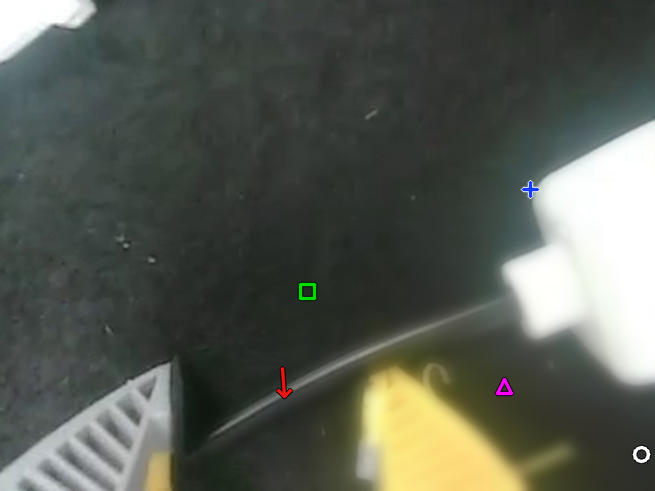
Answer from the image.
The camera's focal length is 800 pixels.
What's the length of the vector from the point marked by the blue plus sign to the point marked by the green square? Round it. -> About 3 cm
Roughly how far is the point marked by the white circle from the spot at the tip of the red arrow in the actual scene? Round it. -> About 6 cm
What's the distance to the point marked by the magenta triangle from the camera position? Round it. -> About 12 cm
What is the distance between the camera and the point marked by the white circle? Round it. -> About 13 cm
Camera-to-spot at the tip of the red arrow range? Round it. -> About 12 cm
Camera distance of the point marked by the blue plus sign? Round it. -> About 11 cm
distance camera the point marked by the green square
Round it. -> About 11 cm
